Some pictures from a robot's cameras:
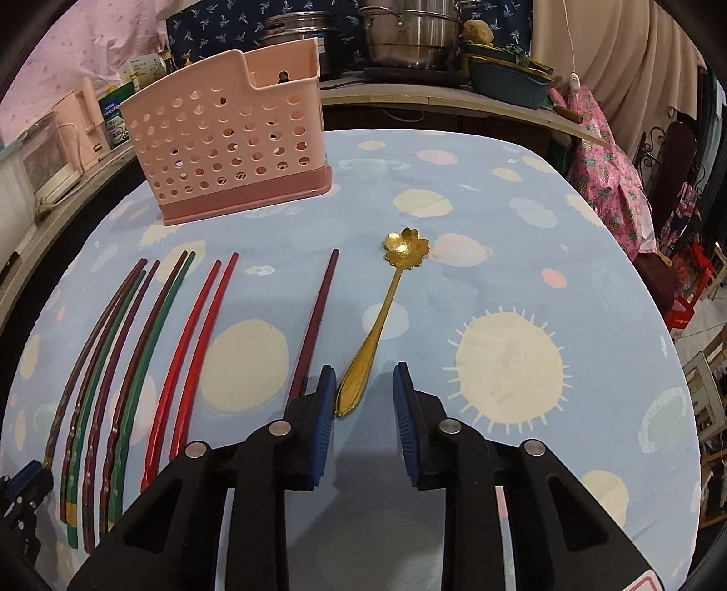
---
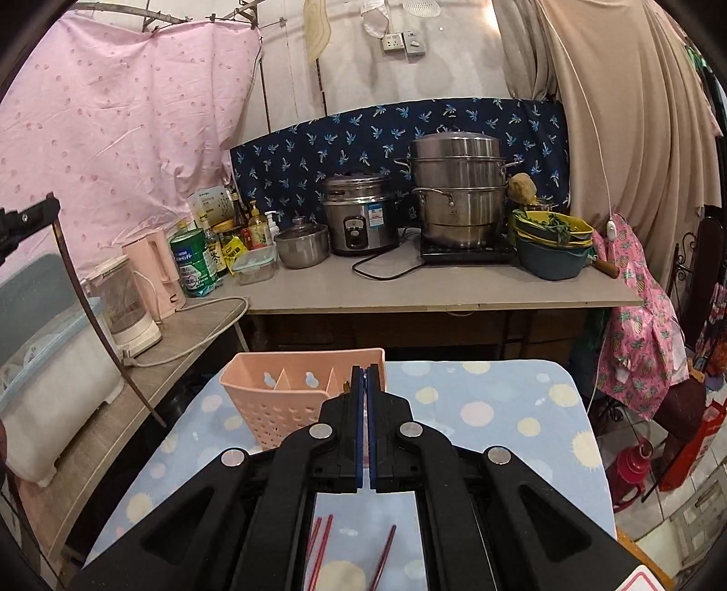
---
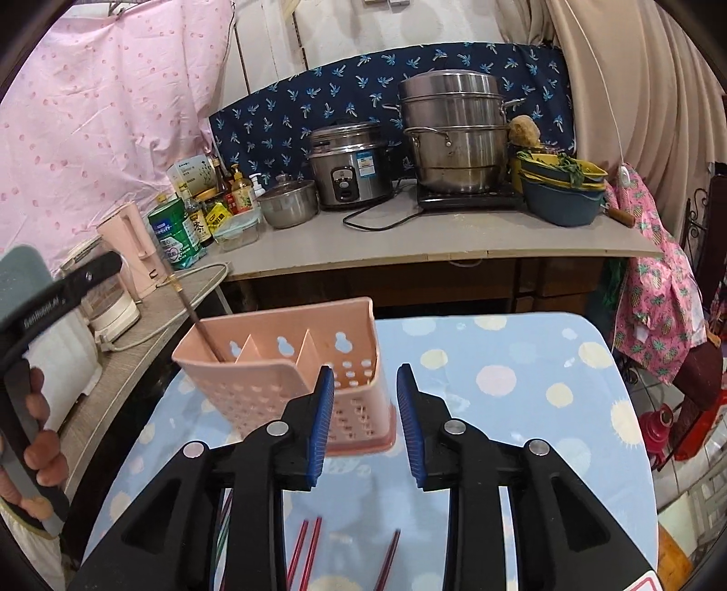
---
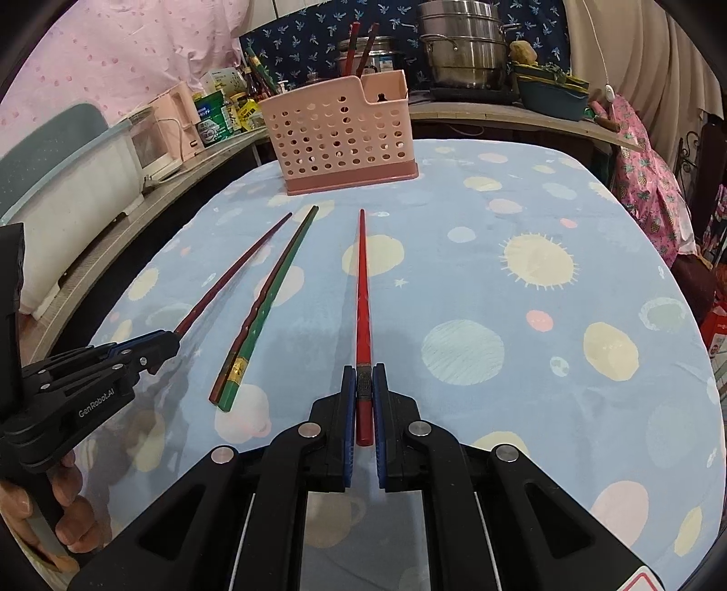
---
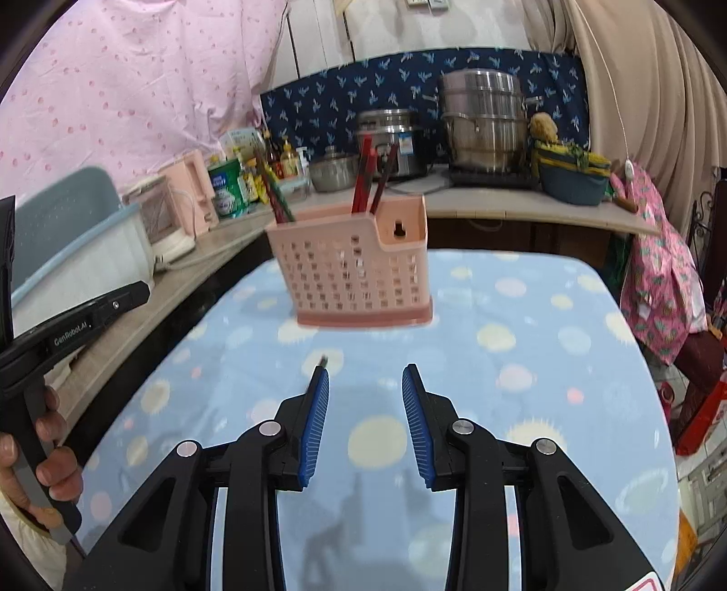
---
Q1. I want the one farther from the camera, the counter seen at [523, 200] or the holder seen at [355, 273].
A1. the counter

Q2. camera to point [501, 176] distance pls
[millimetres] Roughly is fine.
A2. 696 millimeters

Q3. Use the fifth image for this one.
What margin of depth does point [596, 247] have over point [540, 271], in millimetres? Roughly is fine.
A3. 218 millimeters

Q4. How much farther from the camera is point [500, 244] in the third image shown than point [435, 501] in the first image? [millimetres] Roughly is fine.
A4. 411 millimeters

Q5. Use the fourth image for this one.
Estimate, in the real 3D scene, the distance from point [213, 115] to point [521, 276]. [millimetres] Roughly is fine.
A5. 1002 millimeters

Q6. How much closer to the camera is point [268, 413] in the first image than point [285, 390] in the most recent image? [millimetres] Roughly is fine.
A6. 177 millimeters

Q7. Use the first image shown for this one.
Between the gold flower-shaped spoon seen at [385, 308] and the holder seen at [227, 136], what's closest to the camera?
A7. the gold flower-shaped spoon

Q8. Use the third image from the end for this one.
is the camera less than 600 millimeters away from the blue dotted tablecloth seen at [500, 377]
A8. yes

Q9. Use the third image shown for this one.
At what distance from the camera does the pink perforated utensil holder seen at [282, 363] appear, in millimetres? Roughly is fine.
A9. 186 millimeters

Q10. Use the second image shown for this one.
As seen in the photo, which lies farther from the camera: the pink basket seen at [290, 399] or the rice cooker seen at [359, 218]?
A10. the rice cooker

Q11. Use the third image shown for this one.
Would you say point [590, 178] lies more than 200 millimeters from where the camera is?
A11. yes

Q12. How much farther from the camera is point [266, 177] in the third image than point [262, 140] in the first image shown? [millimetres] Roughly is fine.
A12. 917 millimeters

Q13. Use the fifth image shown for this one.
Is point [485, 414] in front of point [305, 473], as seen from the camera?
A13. no

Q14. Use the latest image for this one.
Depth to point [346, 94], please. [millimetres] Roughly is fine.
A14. 959 millimeters

